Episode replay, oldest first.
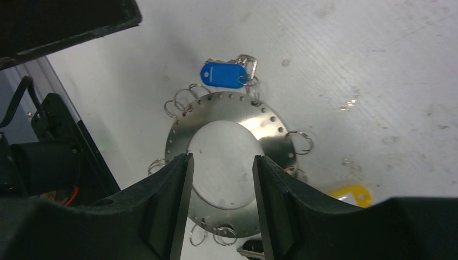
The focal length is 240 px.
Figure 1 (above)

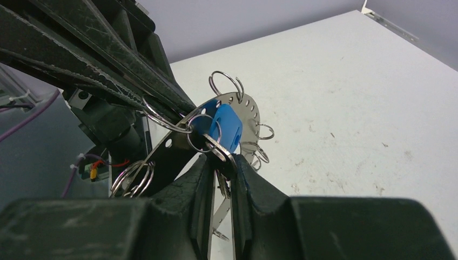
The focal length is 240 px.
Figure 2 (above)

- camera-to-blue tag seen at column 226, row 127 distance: 13.5 cm.
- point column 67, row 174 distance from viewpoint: 46.0 cm.
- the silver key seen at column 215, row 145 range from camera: 12.2 cm.
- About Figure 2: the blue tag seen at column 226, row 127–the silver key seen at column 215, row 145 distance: 1.7 cm.
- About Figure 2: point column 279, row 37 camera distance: 69.4 cm.
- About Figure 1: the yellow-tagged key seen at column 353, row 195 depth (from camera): 18.2 cm.
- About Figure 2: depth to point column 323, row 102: 51.2 cm.
